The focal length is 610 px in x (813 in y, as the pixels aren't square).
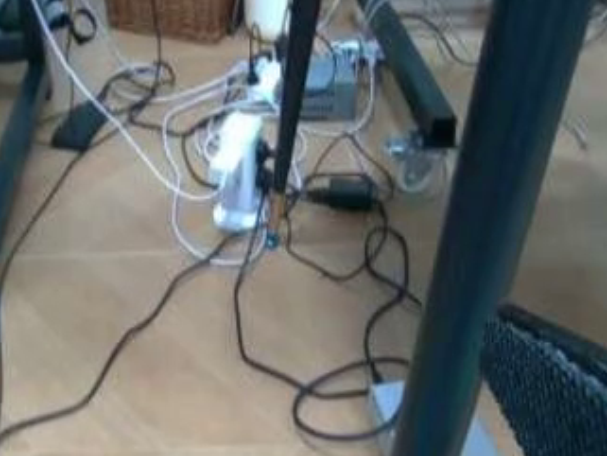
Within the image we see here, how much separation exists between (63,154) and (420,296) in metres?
0.861

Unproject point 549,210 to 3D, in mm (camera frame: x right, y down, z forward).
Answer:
(494, -19, 1375)

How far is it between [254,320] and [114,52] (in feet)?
3.382

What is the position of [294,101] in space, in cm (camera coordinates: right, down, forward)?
(-2.0, -15.8, 107.8)

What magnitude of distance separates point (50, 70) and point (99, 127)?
0.821 feet

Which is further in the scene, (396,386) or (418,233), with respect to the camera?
(418,233)

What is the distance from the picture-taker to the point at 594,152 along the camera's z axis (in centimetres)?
156.0

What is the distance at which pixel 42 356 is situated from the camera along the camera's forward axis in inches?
38.47

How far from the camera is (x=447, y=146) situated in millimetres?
1321

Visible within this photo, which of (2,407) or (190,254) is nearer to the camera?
(2,407)

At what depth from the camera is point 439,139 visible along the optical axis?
130.9cm

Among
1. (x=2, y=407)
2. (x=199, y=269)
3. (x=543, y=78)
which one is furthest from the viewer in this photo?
(x=199, y=269)

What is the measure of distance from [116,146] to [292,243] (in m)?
0.512

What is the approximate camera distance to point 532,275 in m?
1.221

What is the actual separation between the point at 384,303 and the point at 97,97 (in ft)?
3.033

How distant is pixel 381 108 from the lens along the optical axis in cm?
164.2

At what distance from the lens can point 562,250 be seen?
1.281m

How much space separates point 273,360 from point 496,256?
0.673 metres

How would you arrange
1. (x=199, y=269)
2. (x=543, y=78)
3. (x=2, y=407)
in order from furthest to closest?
(x=199, y=269)
(x=2, y=407)
(x=543, y=78)

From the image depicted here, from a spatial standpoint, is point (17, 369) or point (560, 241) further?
point (560, 241)

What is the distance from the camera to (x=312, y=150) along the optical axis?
1485 millimetres

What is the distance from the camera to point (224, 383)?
0.975 metres

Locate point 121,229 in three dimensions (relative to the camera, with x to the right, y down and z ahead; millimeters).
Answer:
(-374, 2, 1236)
